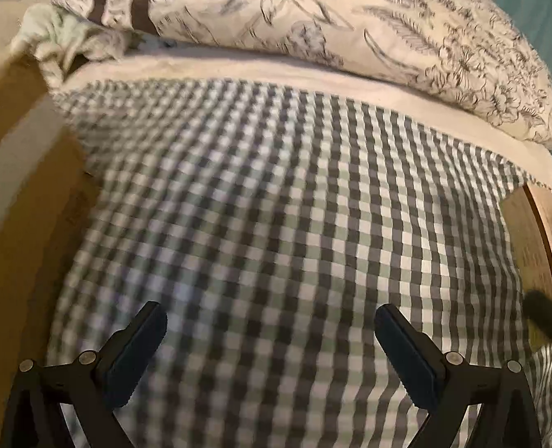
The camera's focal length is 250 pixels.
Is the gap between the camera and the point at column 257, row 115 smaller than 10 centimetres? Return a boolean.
False
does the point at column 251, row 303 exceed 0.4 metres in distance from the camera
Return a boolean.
False
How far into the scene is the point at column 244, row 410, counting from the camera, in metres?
Maybe 0.115 metres.
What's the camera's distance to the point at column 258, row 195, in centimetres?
It's 19.1 centimetres away.
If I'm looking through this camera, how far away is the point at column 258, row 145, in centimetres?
It's roughly 21.9 centimetres from the lens.
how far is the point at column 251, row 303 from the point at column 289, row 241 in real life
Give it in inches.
They're about 2.0 inches apart.
